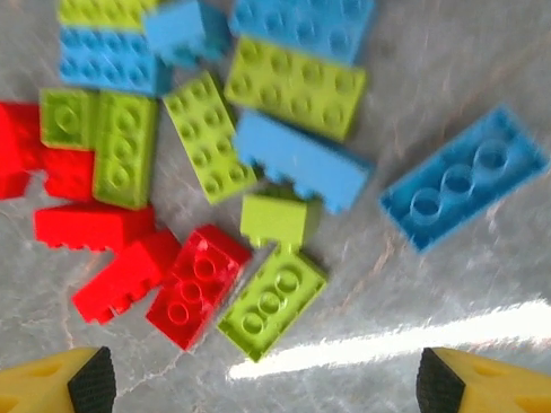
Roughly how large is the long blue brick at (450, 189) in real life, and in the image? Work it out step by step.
Real size ≈ 6.2 cm
Opposite edges: (399, 227), (526, 135)
Size in the image = √((526 − 399)² + (227 − 135)²) = 157 px
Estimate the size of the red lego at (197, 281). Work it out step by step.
Real size ≈ 6.7 cm
Opposite edges: (165, 334), (227, 234)
Size in the image = √((227 − 165)² + (334 − 234)²) = 118 px
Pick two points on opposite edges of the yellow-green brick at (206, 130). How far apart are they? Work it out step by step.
Real size ≈ 6.4 cm
Opposite edges: (186, 84), (235, 193)
Size in the image = √((235 − 186)² + (193 − 84)²) = 120 px
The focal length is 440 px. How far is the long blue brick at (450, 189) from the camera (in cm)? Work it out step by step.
Distance = focal length × real size ÷ size in the image = 440 × 6.2 ÷ 157 = 17.4 cm
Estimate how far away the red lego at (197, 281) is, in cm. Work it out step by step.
Distance = focal length × real size ÷ size in the image = 440 × 6.7 ÷ 118 = 25.0 cm
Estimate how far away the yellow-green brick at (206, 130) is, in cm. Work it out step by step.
Distance = focal length × real size ÷ size in the image = 440 × 6.4 ÷ 120 = 23.5 cm
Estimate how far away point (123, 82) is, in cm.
24.0
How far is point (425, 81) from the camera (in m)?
0.205
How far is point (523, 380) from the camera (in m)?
0.074
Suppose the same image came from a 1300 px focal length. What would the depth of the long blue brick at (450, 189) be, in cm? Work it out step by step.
Distance = focal length × real size ÷ size in the image = 1300 × 6.2 ÷ 157 = 51.3 cm
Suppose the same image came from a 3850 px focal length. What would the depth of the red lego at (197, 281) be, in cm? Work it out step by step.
Distance = focal length × real size ÷ size in the image = 3850 × 6.7 ÷ 118 = 218.6 cm
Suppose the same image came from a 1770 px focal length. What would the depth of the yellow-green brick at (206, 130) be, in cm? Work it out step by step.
Distance = focal length × real size ÷ size in the image = 1770 × 6.4 ÷ 120 = 94.4 cm
